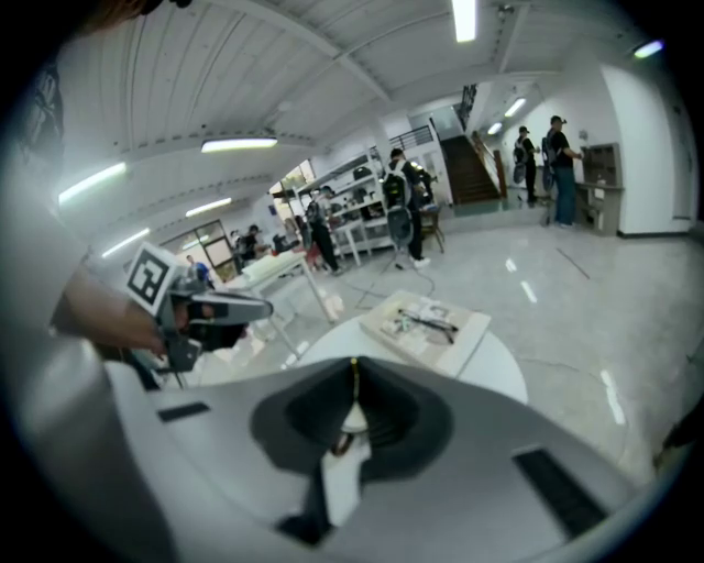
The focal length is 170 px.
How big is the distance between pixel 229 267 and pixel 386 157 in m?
5.938

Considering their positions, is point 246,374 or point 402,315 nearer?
point 402,315

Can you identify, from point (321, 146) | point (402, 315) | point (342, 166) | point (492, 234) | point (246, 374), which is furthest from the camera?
point (321, 146)

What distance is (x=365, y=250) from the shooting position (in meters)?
3.687

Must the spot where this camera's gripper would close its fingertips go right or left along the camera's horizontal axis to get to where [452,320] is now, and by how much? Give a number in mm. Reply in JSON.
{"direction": "right", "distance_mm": 217}

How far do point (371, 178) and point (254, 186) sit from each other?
11.888ft

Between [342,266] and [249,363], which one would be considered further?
[342,266]

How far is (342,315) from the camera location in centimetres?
178.3

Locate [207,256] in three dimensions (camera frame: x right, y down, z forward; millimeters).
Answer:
(-5064, -668, 4414)

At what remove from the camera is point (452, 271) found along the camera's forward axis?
1773mm

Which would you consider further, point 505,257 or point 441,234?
point 441,234

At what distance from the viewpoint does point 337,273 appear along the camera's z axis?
294.6cm

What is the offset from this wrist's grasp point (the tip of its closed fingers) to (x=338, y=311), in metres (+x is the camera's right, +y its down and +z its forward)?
(-0.223, 0.352, 1.768)

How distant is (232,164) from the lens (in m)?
2.618

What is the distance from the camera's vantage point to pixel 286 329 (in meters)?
1.927

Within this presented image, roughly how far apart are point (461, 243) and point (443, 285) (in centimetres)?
123.1

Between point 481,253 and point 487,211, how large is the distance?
143.0 centimetres

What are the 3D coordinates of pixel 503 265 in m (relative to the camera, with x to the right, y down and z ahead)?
(1.599, -0.122, 1.484)

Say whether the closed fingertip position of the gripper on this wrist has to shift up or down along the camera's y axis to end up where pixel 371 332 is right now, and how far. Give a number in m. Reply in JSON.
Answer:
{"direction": "down", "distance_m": 0.090}

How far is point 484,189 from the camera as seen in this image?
12.262ft

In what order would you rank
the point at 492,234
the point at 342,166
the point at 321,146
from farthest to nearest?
the point at 321,146
the point at 342,166
the point at 492,234

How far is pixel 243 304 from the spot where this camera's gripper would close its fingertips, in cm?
17.2

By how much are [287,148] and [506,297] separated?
15.574 feet

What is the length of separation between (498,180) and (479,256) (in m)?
3.465

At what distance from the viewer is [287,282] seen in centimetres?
153.1

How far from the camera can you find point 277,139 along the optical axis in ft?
7.931

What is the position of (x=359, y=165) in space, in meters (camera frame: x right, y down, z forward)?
(0.018, -2.267, 3.007)
